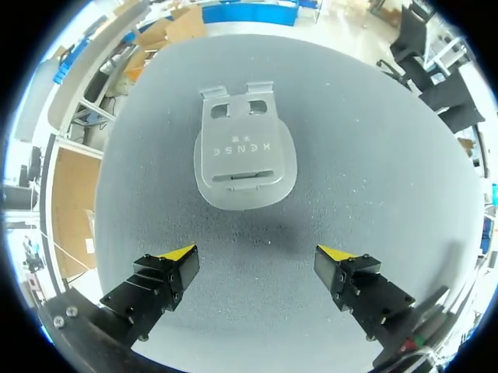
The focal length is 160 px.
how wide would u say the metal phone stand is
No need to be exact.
3 inches wide.

